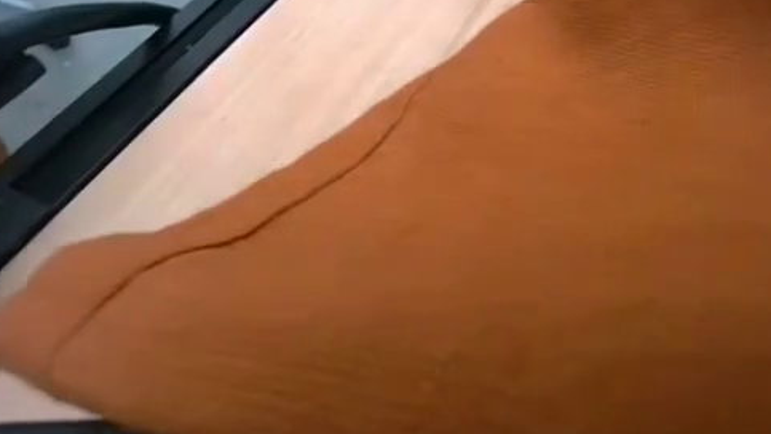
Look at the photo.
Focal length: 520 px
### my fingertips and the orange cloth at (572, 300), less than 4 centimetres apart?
Yes.

